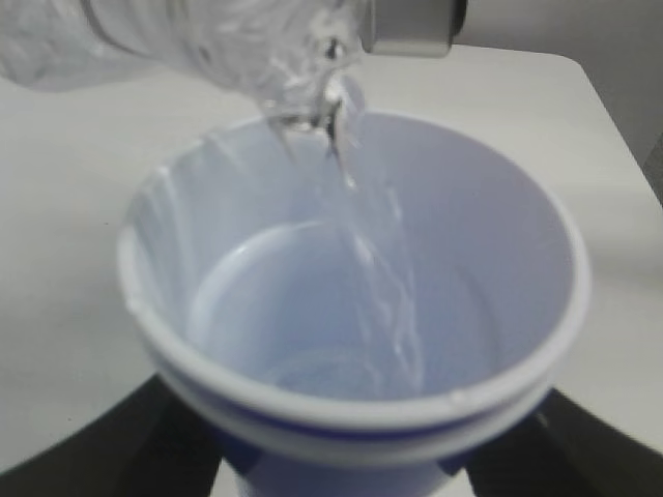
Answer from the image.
Query: Checking: how far is point (x=94, y=124) from my camera right now (inches)? Number only.
Result: 16.3
Query: Checking: how far is point (x=45, y=99) from my camera right now (inches)? Number only.
Result: 17.3
Query: Checking: how far is point (x=101, y=301) from my camera right now (inches)? Number only.
Result: 10.9
Query: Checking: how far is point (x=137, y=147) from my camera right now (inches)? Number only.
Result: 15.5
Query: Checking: how far is point (x=46, y=286) from my camera right now (inches)? Number only.
Result: 11.1
